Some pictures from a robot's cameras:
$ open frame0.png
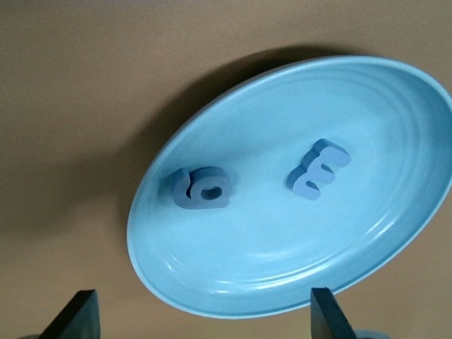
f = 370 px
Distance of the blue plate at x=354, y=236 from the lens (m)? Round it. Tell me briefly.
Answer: About 0.26 m.
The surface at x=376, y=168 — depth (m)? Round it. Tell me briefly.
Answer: Somewhere near 0.23 m.
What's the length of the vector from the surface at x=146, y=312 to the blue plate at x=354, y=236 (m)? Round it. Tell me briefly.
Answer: Best guess: 0.16 m.
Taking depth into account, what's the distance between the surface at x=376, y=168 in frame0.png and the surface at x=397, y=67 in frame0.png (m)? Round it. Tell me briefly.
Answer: Best guess: 0.09 m.
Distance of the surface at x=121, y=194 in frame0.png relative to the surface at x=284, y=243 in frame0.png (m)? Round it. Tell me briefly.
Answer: 0.12 m or so.
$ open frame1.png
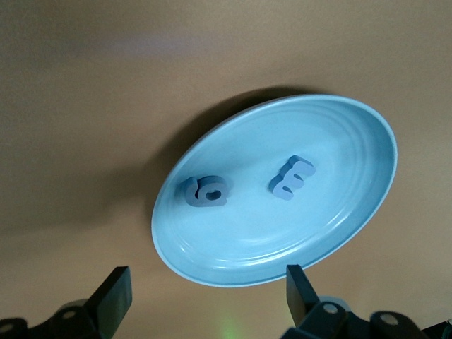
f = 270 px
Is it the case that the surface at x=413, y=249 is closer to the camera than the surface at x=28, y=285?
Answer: No
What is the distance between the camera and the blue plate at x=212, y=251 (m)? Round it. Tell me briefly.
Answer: About 0.24 m from the camera.
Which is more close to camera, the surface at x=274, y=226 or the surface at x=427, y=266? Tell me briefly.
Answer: That's the surface at x=274, y=226.
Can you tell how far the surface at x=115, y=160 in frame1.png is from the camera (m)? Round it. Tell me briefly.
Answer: 0.18 m, roughly.
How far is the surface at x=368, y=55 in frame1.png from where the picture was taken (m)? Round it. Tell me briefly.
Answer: 0.18 m from the camera.
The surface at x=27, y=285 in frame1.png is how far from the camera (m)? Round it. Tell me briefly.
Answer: 0.22 m.
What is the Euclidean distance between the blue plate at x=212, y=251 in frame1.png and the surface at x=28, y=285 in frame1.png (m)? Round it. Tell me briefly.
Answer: About 0.15 m, straight-line.
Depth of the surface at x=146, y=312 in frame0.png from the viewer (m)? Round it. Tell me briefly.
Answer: About 0.28 m from the camera.
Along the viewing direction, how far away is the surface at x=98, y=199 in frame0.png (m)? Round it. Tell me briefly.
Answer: The camera is 0.20 m from the surface at x=98, y=199 in frame0.png.
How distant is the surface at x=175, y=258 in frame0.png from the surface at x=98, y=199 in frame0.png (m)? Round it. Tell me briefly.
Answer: Looks like 0.06 m.
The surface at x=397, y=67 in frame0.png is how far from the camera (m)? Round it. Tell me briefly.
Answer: That's 0.16 m.
